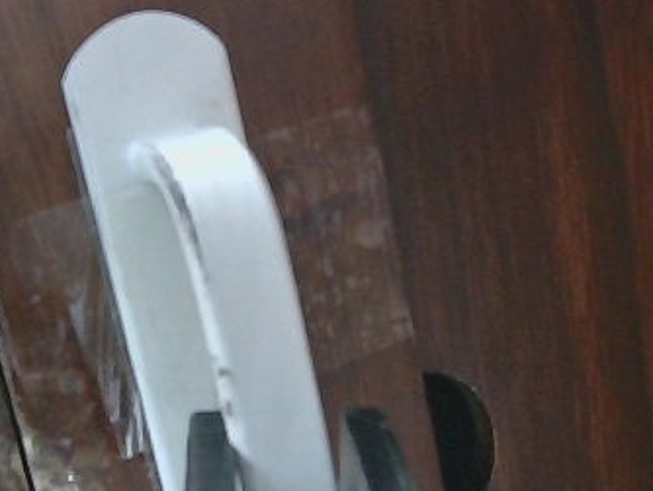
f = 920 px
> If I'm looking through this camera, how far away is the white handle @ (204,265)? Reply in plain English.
I'd estimate 13.5 cm.
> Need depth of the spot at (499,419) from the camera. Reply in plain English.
About 21.5 cm.
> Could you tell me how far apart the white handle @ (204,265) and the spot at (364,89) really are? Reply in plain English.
Roughly 7.2 cm.
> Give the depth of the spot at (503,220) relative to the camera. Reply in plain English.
20.8 cm, roughly.
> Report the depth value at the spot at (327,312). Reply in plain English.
Estimated at 19.4 cm.
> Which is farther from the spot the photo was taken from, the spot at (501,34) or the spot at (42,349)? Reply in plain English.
That's the spot at (501,34).
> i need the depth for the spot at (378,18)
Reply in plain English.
Roughly 19.1 cm.
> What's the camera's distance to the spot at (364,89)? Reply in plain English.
Close to 19.2 cm.
